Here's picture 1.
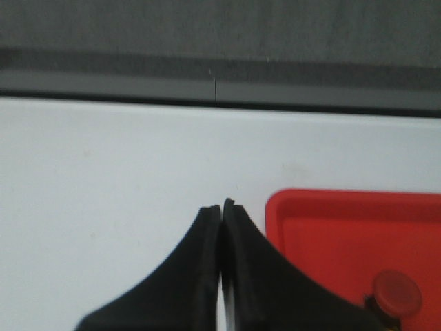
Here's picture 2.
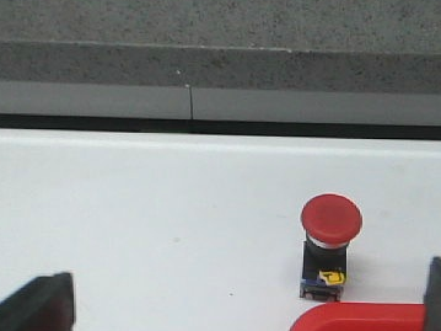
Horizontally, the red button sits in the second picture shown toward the right.
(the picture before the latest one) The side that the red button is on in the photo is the right.
